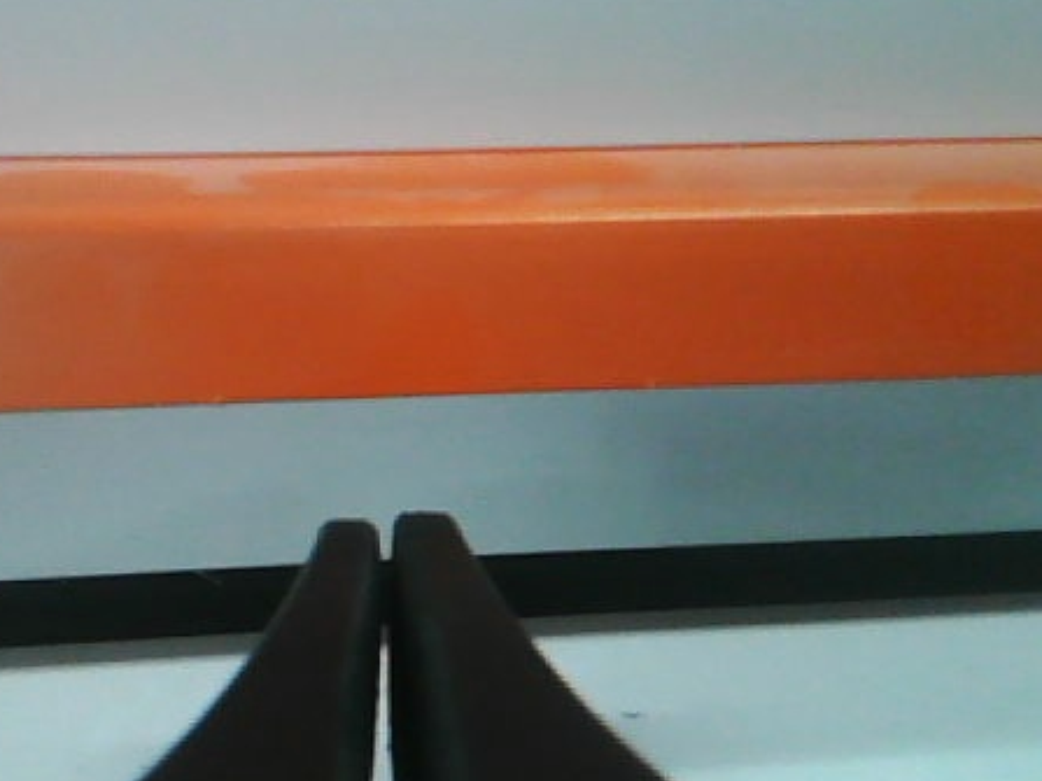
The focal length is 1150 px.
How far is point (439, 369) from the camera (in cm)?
13.2
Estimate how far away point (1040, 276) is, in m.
0.136
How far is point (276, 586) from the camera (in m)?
0.177
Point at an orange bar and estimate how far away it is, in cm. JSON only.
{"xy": [413, 276], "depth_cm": 12.8}
